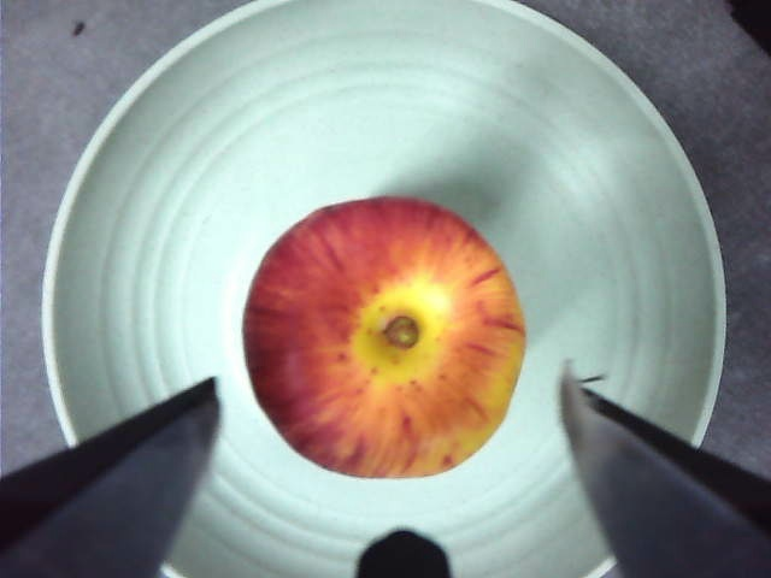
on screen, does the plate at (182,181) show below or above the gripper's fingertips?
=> Above.
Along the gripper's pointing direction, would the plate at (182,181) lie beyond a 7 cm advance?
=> No.
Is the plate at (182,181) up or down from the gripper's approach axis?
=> Up.
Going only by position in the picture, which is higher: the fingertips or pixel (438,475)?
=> The fingertips.
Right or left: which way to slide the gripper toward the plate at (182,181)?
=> left
